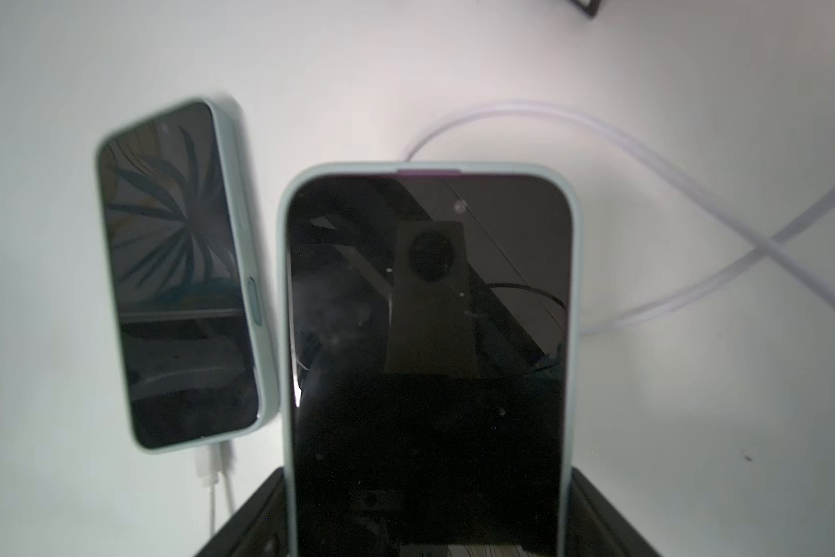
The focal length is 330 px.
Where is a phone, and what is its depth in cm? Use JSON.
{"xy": [427, 288], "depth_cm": 8.0}
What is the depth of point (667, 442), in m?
0.12
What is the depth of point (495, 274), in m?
0.08
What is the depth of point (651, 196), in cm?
13.3
